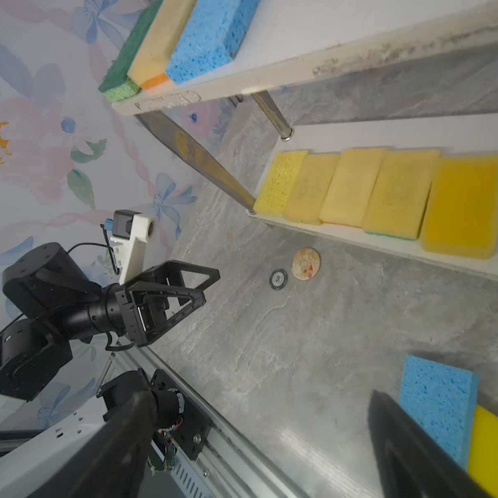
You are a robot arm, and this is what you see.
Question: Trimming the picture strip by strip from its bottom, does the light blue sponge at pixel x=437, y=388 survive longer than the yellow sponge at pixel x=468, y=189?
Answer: no

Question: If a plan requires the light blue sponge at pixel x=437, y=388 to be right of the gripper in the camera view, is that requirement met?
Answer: yes

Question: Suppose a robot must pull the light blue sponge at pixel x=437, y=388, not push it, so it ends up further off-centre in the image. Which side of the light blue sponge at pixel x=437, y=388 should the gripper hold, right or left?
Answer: right

